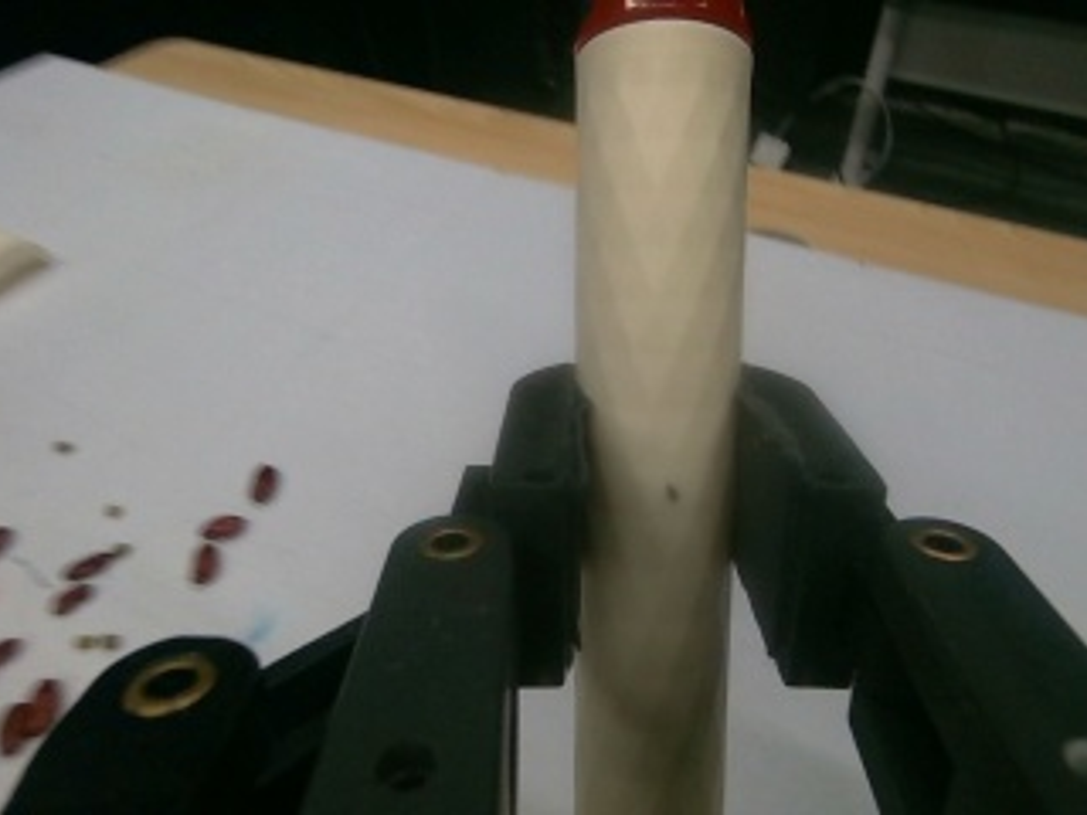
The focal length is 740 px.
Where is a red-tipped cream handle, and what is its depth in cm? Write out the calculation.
Location: (660, 62)
Opposite edges: (591, 407), (730, 407)
Span in the image = 730 − 591 = 139 px
Physical span ≈ 1.7 cm
Depth = focal length × physical span ÷ span in the image = 740 × 1.7 ÷ 139 = 9.1 cm
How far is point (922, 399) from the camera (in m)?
0.294
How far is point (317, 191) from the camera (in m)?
0.407
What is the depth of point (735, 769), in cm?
20.2
